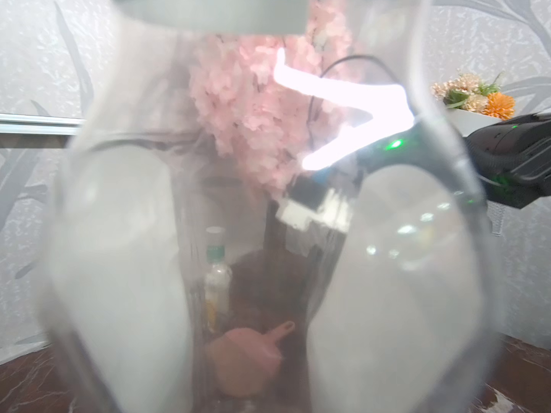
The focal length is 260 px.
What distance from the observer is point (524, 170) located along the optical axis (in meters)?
0.223

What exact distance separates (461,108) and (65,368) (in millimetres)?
857

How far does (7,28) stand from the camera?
374mm

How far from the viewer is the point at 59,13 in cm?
42.2

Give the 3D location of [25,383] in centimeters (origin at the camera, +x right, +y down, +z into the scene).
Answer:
(-40.1, 26.5, 37.9)

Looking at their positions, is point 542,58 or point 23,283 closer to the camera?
point 23,283

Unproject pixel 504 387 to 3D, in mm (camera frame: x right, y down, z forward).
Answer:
(374, 278, 474)

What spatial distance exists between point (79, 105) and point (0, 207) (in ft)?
0.729

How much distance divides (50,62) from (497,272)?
97.5 cm

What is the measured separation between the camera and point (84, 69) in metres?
0.467

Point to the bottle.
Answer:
(261, 206)

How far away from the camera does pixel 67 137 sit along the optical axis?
46.1cm

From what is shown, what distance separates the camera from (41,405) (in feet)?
1.150

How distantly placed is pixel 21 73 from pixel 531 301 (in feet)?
3.622

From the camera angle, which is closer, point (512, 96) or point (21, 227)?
point (21, 227)

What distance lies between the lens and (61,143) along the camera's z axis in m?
0.456

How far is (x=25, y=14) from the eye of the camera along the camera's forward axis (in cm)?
38.8

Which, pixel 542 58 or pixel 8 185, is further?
pixel 542 58
